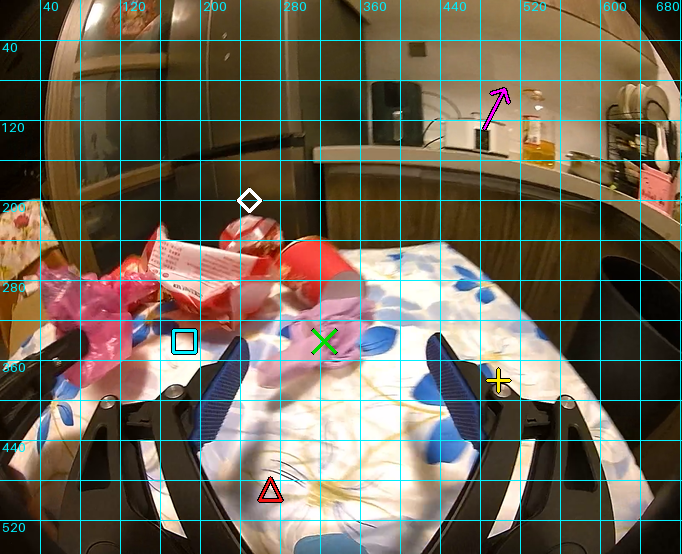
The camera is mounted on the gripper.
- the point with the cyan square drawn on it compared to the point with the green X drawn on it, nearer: The point with the green X drawn on it.
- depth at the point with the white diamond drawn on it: 83.0 cm.
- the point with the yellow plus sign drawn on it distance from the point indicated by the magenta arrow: 131.0 cm.
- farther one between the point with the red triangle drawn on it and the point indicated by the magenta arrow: The point indicated by the magenta arrow.
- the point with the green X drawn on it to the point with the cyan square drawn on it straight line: 14.4 cm.
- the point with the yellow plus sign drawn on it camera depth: 16.7 cm.
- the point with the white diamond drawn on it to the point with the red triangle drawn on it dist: 85.3 cm.
